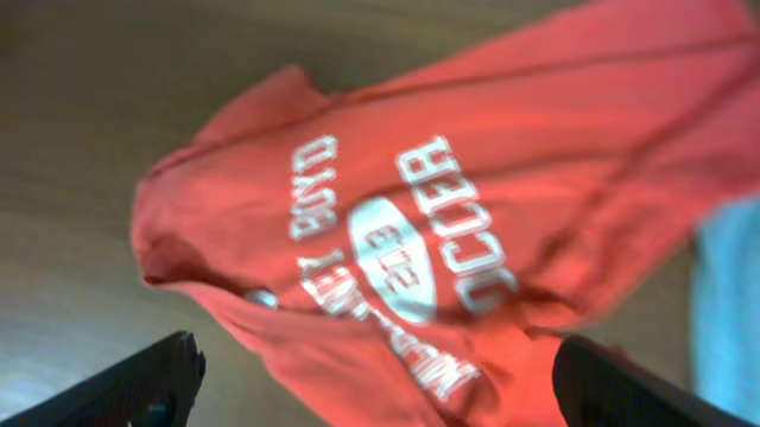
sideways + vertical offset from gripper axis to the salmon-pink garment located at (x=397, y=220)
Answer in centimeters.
In the gripper frame, pointing the fingers straight at the salmon-pink garment located at (x=397, y=220) calls for a shift of 1.8 centimeters right and 8.8 centimeters down.
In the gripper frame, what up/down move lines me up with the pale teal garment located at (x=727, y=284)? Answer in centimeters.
The TCP, moving up or down in the gripper frame to center on the pale teal garment located at (x=727, y=284), needs to go 12.3 centimeters down.
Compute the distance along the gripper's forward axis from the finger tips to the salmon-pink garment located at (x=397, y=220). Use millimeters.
The salmon-pink garment located at (x=397, y=220) lies ahead of the gripper tips, along the gripper axis, by 260 millimeters.
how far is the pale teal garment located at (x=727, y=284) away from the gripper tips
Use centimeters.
Measured from the fingertips, the pale teal garment located at (x=727, y=284) is 38.6 centimeters away.
